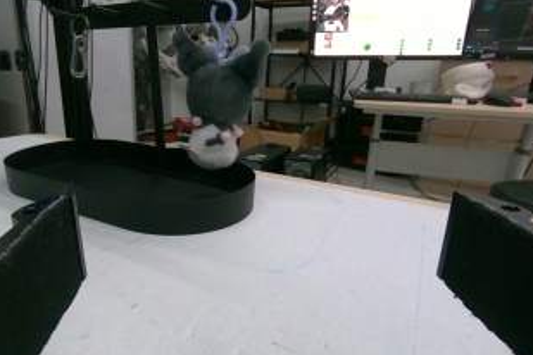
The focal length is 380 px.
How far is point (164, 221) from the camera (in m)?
0.304
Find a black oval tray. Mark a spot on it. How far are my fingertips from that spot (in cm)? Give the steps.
Where the fingertips would meet: pixel (250, 214), depth ~ 11.2 cm
Black oval tray: pixel (166, 188), depth ~ 41.2 cm
Ahead = object depth - fingertip depth = 41.2 - 11.2 = 30.0 cm
Right of the fingertips ~ -6.9 cm
Down from the fingertips ~ -1.0 cm
Straight-line distance = sqrt(ahead**2 + right**2 + down**2) = sqrt(30.0**2 + (-6.9)**2 + (-1.0)**2) = 30.8 cm
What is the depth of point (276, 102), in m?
3.073
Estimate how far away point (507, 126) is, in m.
1.718
